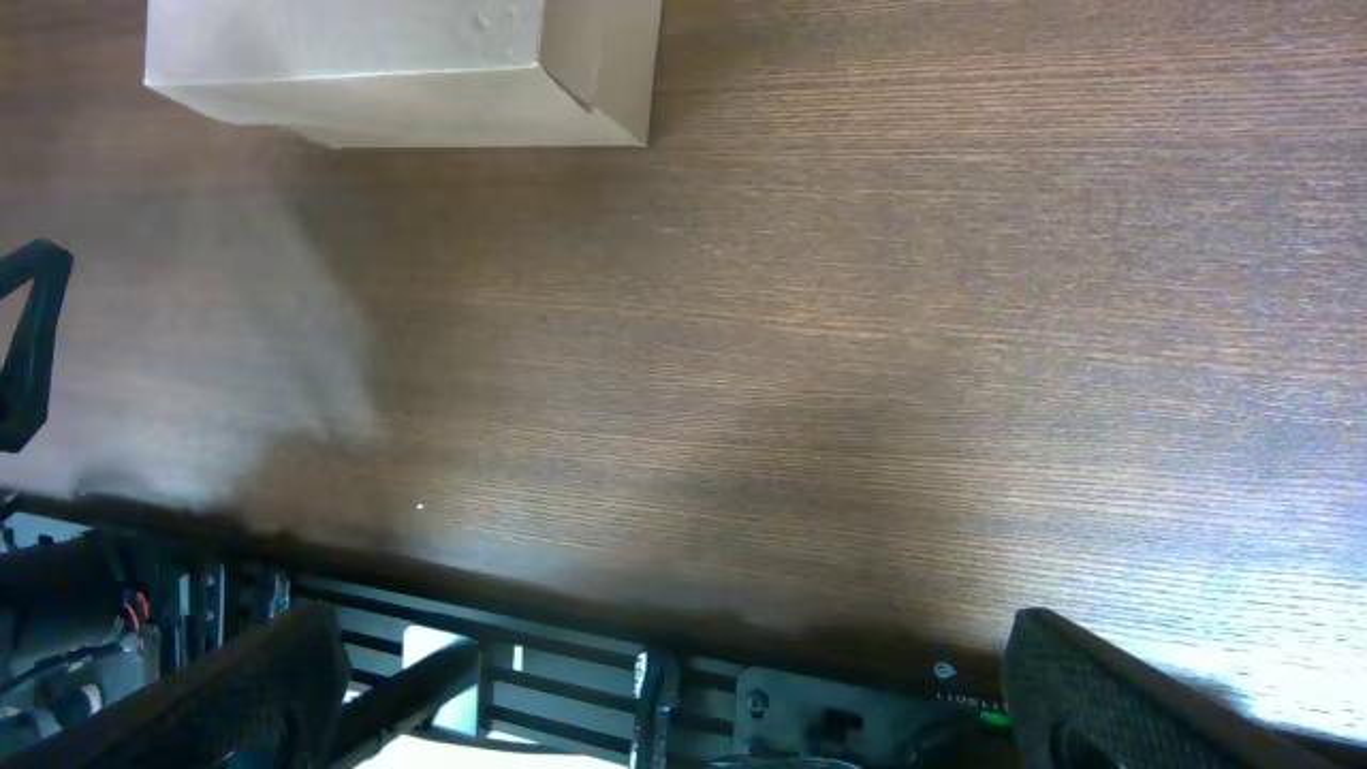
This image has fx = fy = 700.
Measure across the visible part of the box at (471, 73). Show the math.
True size ~ 21.7 cm
Edges: (146, 73), (652, 73)
Apparent size = 652 - 146 = 506 px
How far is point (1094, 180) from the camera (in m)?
0.267
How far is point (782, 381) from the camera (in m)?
0.309
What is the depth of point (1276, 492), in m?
0.250
